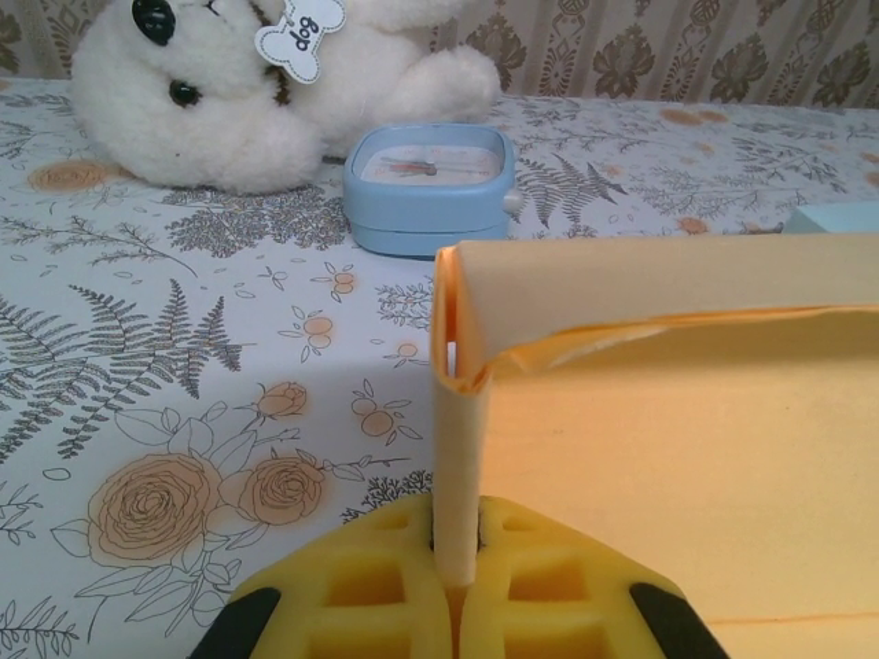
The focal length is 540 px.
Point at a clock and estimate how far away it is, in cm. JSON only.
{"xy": [429, 186], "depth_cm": 26.0}
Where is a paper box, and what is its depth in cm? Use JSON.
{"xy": [669, 394], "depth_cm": 10.6}
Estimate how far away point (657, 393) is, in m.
0.106
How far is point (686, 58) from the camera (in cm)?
55.1
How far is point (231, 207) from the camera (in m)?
0.308
